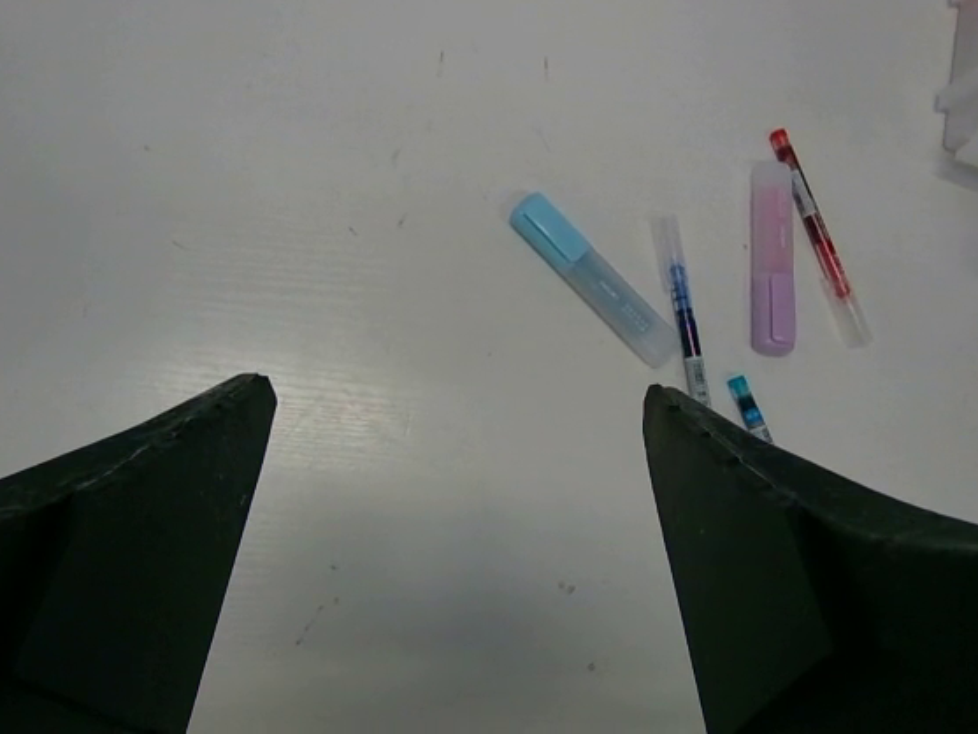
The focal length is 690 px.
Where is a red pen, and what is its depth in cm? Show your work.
Location: (838, 287)
Edges: (778, 130), (860, 345)
Size in the image = sqrt((860 - 778)**2 + (345 - 130)**2) = 230 px
True size ~ 14.1 cm
Distance = focal length * true size / size in the image = 690 * 14.1 / 230 = 42.3 cm
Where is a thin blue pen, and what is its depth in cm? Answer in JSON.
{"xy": [666, 229], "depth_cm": 40.4}
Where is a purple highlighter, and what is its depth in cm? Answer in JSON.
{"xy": [771, 179], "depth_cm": 41.8}
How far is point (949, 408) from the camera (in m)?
0.409
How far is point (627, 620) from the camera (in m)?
0.351
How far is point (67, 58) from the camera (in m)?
0.367
